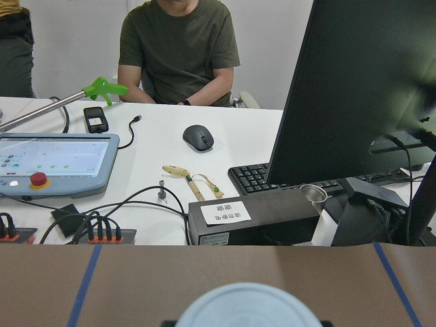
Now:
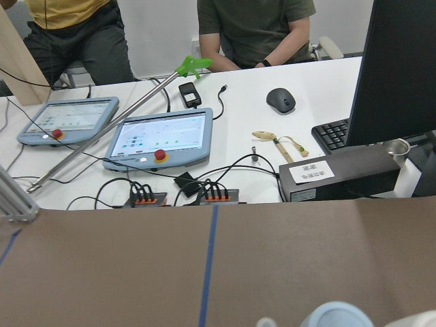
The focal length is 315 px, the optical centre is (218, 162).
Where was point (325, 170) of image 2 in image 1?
[241, 212]
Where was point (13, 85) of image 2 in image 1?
out of view
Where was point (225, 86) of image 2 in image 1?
[138, 117]
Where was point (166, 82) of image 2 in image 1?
[68, 100]
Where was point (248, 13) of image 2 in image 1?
[174, 52]
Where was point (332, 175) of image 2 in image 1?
[249, 218]
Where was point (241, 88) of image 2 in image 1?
[157, 121]
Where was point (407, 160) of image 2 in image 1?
[323, 210]
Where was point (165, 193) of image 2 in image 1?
[34, 230]
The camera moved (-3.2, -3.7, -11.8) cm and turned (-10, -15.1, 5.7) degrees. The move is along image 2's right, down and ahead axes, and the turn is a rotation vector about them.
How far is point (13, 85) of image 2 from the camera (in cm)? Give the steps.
In image 1: out of view, so can't triangulate
Depth by eye ≈ 115.5 cm
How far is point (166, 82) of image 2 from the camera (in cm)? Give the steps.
In image 1: (68, 100)
Lens distortion: small
Corrected for the turn = (68, 100) rotated by (10, 15.1, -5.7) degrees = (148, 59)
Disparity in y = 59 - 82 = -23 px
Pixels from centre = 59 - 162 = -103 px
Depth = (focal length * move down - pixels from centre * move ahead) / disparity = (315 * (-3.7) - (-103) * (-11.8)) / (-23) = (-1165.5 - 1215.4) / (-23) = -2380.9 / (-23) = 103.5 cm
